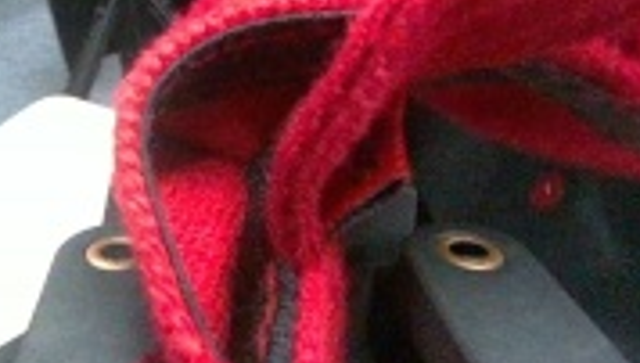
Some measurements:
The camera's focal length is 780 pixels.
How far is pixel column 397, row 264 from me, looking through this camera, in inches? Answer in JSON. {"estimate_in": 3}
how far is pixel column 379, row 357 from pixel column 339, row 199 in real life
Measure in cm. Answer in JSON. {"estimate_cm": 2}
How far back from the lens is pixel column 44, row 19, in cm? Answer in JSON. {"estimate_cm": 210}
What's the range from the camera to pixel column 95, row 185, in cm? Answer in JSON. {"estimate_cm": 56}
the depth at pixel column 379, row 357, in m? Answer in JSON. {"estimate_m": 0.09}
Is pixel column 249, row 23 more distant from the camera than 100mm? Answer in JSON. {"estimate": false}
